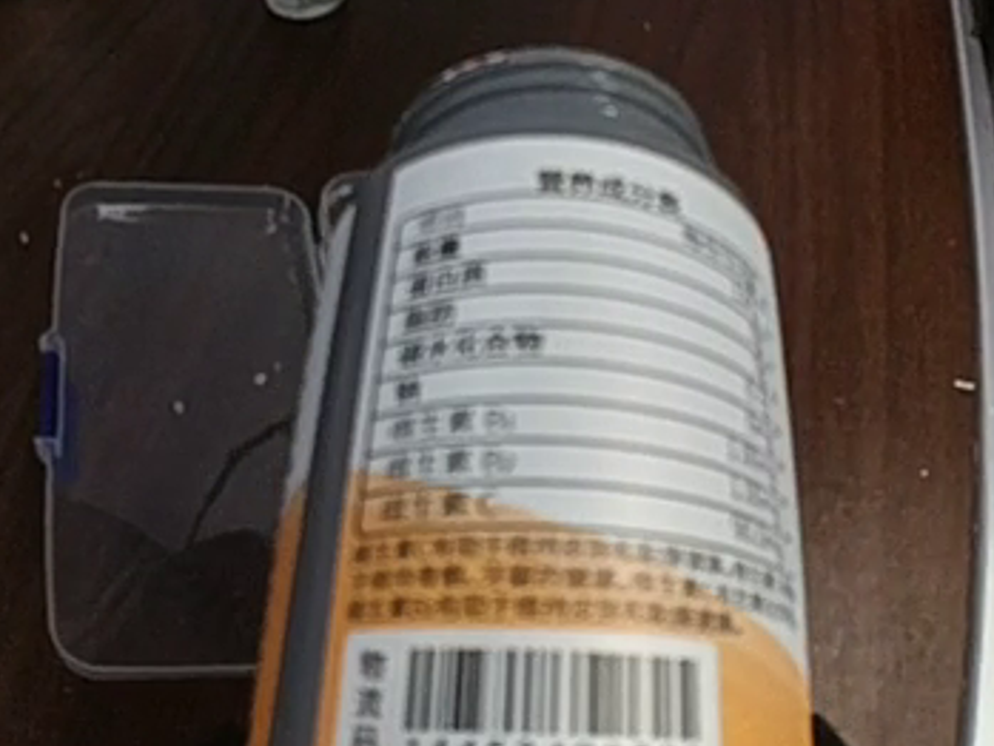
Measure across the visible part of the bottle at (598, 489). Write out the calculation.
True span: about 4.4 cm
Opposite edges: (289, 489), (793, 489)
Span in the image = 793 - 289 = 504 px
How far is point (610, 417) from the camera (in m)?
0.074
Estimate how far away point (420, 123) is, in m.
0.102
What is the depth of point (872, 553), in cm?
21.5
